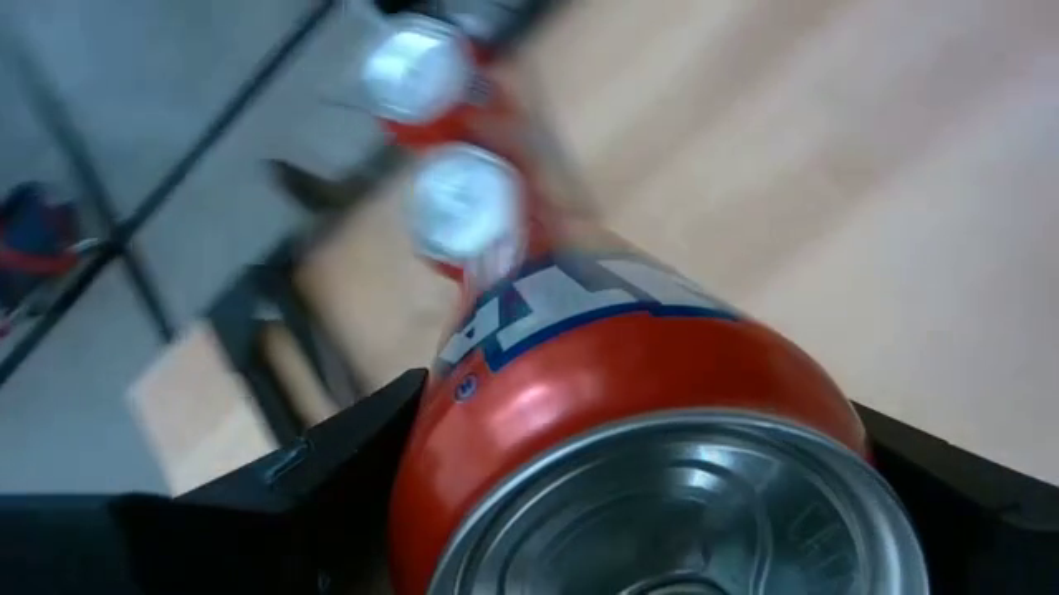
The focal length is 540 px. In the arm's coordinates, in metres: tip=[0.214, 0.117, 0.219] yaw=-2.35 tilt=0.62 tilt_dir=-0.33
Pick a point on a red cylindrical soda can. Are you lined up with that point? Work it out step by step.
Red cylindrical soda can: at (634, 461)
Going straight down, the gripper lands at: (583, 396)
Gap right in the picture ≈ 0.016 m
Gap up in the picture ≈ -0.009 m
Picture right, in the arm's axes = (cos(yaw), sin(yaw)) = (cos(-2.35), sin(-2.35)) = (-0.703, -0.711)
Picture up, in the arm's axes = (-sin(yaw), cos(yaw)) = (0.711, -0.703)
Move = gap right * picture right + gap up * picture up = 0.016 * (-0.703, -0.711) + (-0.009) * (0.711, -0.703) = (-0.018, -0.005) m
New position = tip + move = (0.214, 0.117) + (-0.018, -0.005) = (0.196, 0.112) m
Distance to move = sqrt((-0.018)^2 + (-0.005)^2) = 0.019 m
Lined up (within 0.02 m)? 0.019 < 0.02, so yes
